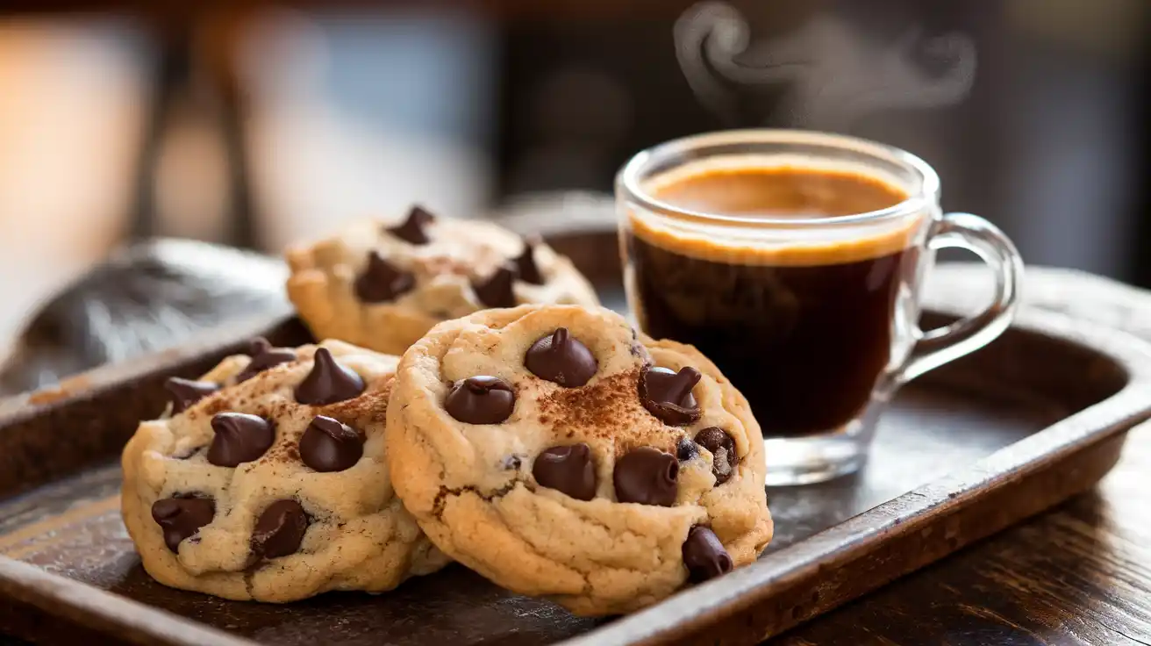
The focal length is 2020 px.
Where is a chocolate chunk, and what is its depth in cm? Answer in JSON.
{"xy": [480, 399], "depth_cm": 38.7}
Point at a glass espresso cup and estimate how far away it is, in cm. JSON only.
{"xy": [803, 279], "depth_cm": 44.9}
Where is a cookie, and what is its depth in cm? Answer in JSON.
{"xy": [575, 457], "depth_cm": 38.0}
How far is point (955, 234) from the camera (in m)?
0.473
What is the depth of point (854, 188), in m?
0.498
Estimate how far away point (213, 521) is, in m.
0.400
